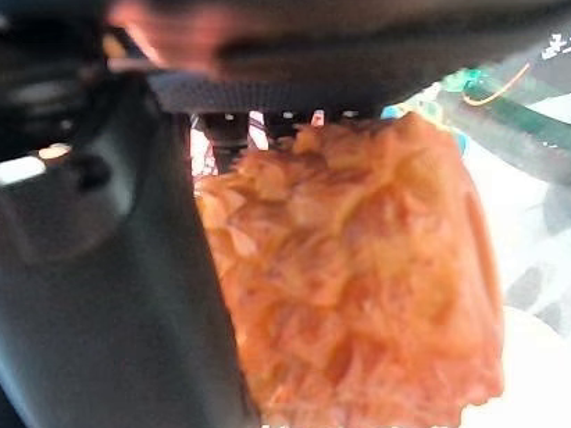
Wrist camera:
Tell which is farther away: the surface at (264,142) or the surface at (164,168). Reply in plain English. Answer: The surface at (264,142) is more distant.
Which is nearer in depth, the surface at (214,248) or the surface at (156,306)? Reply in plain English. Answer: Looks like the surface at (156,306).
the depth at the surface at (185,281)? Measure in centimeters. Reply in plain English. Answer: The camera is 6 centimeters from the surface at (185,281).
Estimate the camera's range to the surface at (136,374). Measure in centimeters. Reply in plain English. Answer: It's 6 centimeters away.
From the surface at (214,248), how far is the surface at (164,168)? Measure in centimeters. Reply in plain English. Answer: Somewhere around 4 centimeters.
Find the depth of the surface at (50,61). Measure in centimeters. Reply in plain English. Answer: Around 5 centimeters.
